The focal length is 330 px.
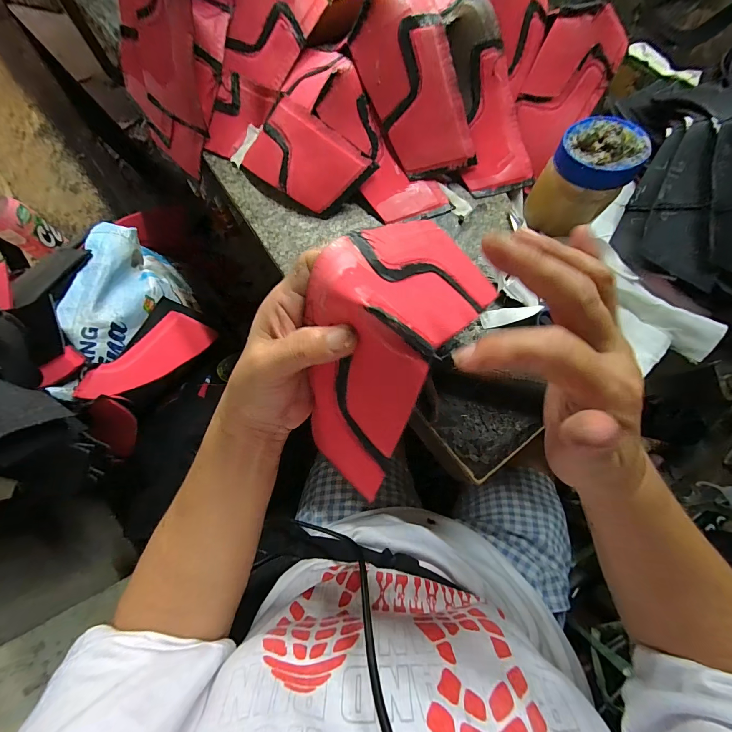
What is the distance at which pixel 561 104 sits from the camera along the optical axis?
36.7 cm

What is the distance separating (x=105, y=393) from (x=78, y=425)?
5.0cm

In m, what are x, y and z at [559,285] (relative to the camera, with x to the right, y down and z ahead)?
(0.084, -0.035, 0.144)

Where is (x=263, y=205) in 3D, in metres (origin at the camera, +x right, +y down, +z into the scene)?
(-0.115, -0.180, 0.371)

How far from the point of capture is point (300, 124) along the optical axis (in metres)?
0.342

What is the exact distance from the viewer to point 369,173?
353 millimetres

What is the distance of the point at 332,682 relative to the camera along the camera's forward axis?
0.203 m

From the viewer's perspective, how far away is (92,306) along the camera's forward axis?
0.409 metres

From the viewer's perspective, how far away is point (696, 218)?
340 millimetres

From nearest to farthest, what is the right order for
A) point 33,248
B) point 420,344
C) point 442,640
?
point 420,344, point 442,640, point 33,248

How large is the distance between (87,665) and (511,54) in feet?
2.057

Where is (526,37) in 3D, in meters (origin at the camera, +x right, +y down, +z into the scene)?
(0.167, -0.343, 0.346)

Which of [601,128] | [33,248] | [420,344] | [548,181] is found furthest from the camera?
[33,248]

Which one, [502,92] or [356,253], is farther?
[502,92]

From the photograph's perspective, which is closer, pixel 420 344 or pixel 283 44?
pixel 420 344

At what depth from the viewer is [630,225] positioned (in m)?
0.380

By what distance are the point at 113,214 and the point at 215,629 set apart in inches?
31.33

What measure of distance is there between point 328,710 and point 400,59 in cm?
51.1

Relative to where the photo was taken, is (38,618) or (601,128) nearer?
(601,128)

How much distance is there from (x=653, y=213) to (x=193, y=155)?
521mm

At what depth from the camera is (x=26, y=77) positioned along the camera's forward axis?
2.469 feet

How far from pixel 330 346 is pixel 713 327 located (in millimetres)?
400

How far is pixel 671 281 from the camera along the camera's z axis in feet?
1.152
